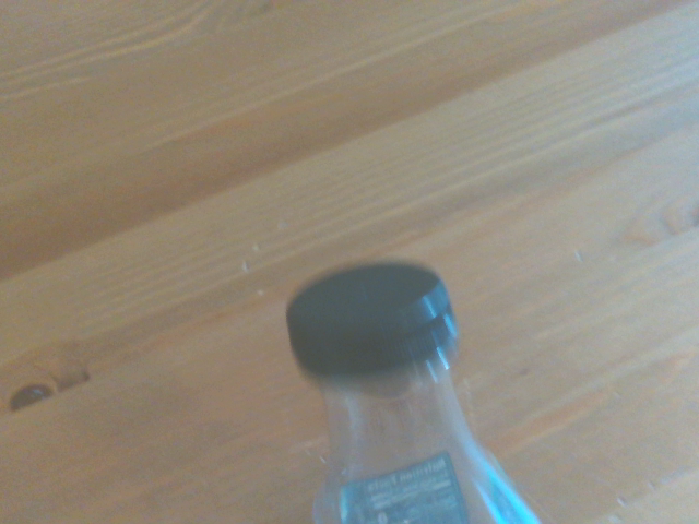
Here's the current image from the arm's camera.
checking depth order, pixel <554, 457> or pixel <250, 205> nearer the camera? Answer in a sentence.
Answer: The closer one is pixel <554, 457>.
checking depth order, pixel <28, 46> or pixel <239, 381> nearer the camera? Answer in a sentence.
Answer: The closer one is pixel <239, 381>.
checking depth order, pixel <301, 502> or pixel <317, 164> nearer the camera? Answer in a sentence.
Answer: The closer one is pixel <301, 502>.
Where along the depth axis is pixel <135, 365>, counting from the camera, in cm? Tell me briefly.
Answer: Close to 32.8 centimeters.
